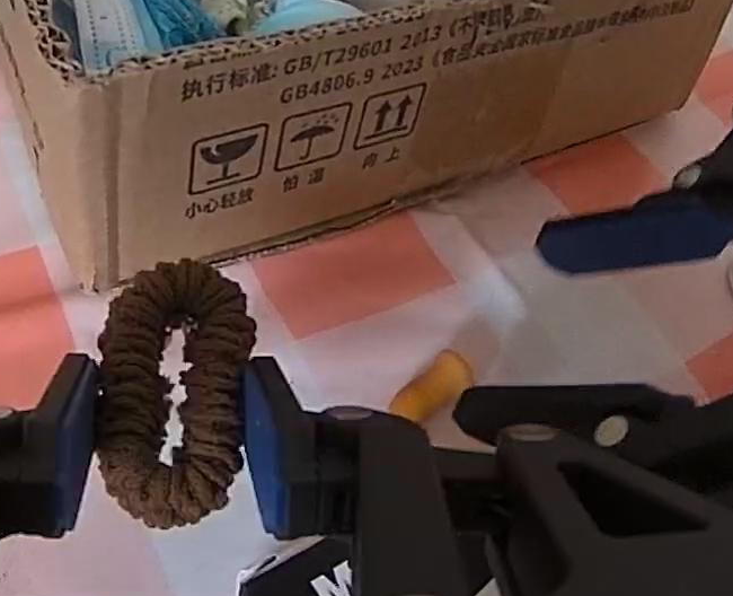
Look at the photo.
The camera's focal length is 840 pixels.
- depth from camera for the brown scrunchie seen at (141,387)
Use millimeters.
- Approximately 149 millimeters.
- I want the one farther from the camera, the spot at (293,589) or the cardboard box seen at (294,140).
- The cardboard box seen at (294,140).
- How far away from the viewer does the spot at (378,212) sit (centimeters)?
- Approximately 26.1 centimeters.
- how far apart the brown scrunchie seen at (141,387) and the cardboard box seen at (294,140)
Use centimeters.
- Approximately 8.7 centimeters.
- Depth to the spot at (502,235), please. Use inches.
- Approximately 10.7 inches.
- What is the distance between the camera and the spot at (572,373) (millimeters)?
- Approximately 245 millimeters.
